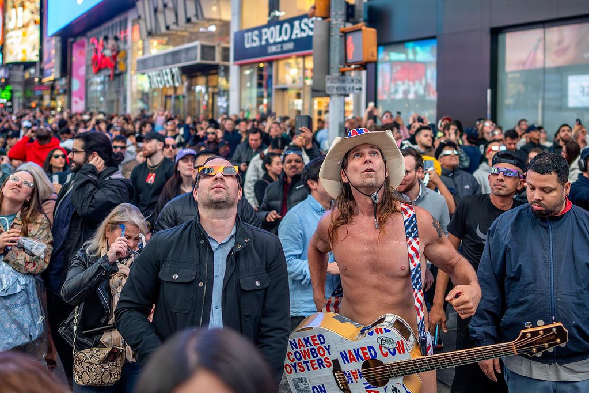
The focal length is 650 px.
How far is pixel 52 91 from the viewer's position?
256 feet

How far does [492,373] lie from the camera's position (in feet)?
13.2

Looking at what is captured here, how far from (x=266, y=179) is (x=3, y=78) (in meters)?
48.1

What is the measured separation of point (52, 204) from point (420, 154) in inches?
140

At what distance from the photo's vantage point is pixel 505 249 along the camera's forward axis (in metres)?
3.98

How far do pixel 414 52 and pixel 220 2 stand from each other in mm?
13365

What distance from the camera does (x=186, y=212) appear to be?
5.59 metres

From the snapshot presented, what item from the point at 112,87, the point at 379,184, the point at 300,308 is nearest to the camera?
the point at 379,184

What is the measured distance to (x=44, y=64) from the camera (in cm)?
7855

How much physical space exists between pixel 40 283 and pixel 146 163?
360cm

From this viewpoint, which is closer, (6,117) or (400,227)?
(400,227)

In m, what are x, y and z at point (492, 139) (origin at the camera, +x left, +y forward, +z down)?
(-3.59, 11.76, -1.03)

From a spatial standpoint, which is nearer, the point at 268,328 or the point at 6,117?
the point at 268,328

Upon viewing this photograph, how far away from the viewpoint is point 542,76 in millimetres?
15051

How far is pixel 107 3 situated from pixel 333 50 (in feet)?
108

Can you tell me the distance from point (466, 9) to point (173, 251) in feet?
47.7

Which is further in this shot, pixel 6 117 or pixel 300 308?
pixel 6 117

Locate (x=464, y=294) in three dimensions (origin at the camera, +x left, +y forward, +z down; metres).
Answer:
(-0.96, 3.67, 0.55)

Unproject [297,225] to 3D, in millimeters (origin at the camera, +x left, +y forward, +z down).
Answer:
(-24, 5298, 236)

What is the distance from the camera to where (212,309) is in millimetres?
3581

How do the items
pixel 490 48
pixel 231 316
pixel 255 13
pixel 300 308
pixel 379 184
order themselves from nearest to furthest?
pixel 231 316
pixel 379 184
pixel 300 308
pixel 490 48
pixel 255 13

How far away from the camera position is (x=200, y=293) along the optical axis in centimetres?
356

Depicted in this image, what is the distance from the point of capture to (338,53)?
32.3 feet
